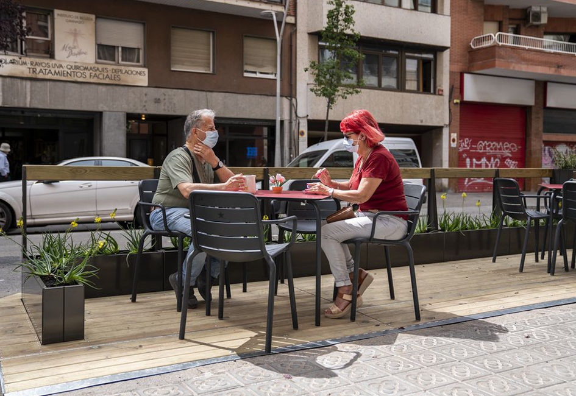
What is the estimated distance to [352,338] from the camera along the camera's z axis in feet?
14.3

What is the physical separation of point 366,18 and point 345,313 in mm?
20820

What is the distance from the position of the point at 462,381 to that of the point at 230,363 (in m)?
1.36

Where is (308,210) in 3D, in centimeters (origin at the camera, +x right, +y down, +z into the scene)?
(20, 12, 617)

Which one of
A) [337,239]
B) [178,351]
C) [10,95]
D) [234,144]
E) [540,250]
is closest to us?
[178,351]

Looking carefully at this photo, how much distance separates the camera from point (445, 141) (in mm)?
27016

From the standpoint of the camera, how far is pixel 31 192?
658 centimetres

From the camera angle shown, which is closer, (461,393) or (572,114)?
(461,393)

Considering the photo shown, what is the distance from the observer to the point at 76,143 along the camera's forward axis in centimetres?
1970

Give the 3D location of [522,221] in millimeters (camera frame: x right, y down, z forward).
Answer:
(3163, 317, 8477)

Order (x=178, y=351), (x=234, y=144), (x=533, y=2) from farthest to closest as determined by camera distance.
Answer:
(x=533, y=2) > (x=234, y=144) > (x=178, y=351)

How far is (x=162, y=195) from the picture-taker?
5.39m

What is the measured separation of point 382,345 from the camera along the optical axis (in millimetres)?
4199

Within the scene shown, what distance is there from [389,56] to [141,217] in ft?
70.3

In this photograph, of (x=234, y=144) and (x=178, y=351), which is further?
(x=234, y=144)

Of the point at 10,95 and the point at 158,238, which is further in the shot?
the point at 10,95

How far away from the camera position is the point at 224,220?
413 cm

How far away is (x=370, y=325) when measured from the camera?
4.75m

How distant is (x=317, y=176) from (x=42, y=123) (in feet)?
52.3

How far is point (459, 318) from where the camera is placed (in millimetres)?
4887

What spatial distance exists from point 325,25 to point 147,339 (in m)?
20.0

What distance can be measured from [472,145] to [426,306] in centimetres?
2420

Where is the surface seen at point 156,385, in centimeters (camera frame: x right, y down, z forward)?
(-72, 103, 345)
